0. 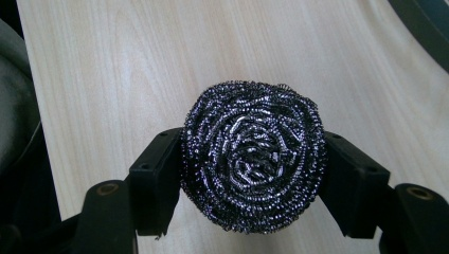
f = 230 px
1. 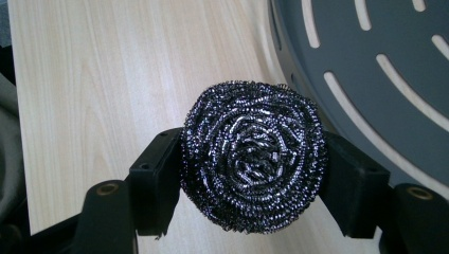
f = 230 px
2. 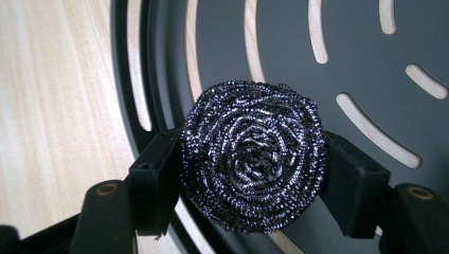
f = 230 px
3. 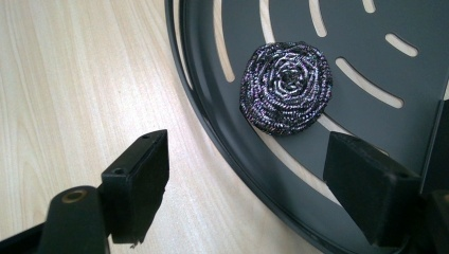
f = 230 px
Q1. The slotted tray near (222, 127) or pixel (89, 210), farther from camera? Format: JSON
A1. {"value": "slotted tray near (222, 127)"}

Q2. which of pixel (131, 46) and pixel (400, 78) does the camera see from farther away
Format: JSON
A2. {"value": "pixel (131, 46)"}

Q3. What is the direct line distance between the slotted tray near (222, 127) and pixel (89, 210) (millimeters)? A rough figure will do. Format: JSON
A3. {"value_mm": 129}

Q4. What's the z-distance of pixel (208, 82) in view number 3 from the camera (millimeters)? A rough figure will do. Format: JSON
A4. {"value_mm": 188}

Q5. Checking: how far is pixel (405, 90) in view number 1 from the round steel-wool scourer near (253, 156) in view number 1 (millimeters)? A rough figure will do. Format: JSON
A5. {"value_mm": 162}

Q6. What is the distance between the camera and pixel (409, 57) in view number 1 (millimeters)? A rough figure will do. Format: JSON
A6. {"value_mm": 168}

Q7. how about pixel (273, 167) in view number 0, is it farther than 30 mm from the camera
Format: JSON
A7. {"value": true}

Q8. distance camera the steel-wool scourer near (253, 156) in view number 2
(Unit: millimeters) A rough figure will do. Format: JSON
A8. {"value_mm": 65}

